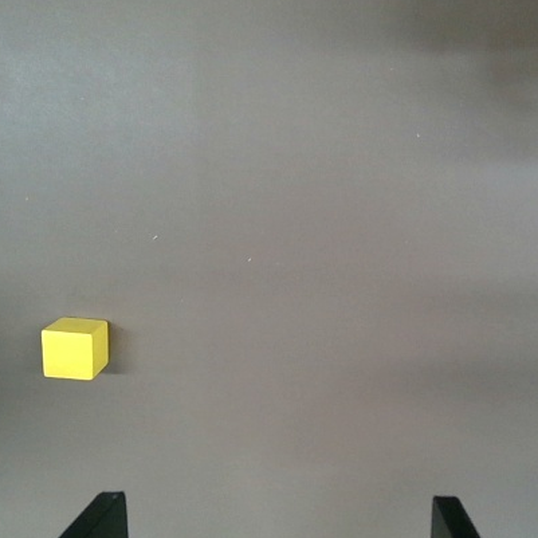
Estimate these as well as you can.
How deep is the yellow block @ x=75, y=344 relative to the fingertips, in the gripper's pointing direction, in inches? 13.7 inches
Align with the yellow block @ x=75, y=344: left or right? left
